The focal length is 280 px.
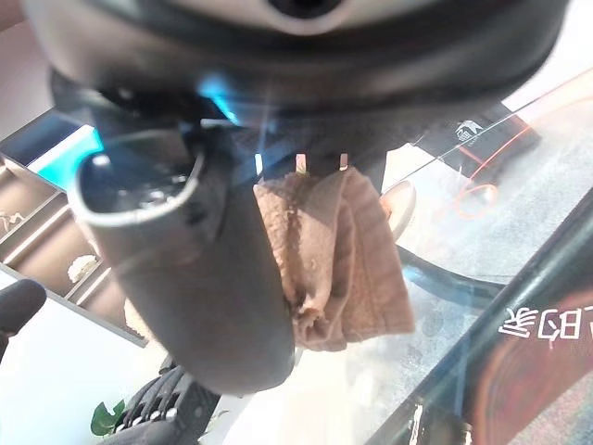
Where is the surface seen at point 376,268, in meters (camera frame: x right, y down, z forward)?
(0.029, 0.012, 0.098)

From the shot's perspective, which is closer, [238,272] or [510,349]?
[238,272]

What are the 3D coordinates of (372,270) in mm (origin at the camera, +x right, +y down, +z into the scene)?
(27, 12, 98)

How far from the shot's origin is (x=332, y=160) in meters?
0.10

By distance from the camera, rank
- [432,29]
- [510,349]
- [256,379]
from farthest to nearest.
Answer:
1. [510,349]
2. [256,379]
3. [432,29]

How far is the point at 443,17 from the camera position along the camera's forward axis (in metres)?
0.04

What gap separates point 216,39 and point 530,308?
0.886 ft

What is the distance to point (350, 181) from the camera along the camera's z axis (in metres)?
0.09

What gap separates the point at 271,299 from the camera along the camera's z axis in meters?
0.08

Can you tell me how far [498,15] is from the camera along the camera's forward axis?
42mm

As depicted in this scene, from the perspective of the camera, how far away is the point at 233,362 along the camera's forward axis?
80 mm

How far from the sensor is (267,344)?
8.1 cm

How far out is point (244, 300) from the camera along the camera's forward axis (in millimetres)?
68

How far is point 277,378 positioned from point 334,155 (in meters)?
0.08

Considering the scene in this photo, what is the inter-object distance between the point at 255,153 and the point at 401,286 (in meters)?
0.07

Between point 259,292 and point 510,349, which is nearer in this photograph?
point 259,292

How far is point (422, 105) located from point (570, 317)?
22.6cm

